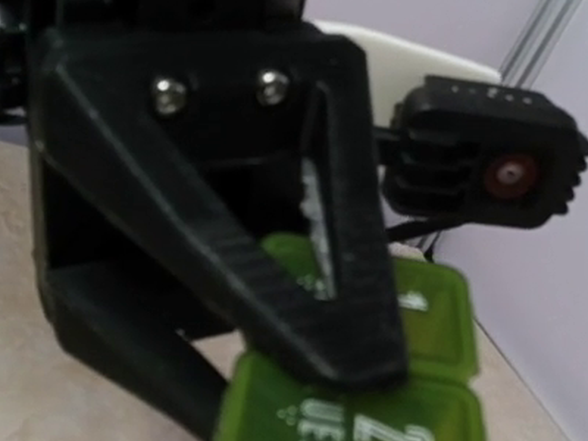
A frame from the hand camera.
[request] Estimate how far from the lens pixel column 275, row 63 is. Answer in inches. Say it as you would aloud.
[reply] Six inches
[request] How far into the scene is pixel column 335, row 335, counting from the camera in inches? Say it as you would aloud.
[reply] Four inches
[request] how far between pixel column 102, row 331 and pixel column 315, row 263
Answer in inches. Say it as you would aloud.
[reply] Two inches
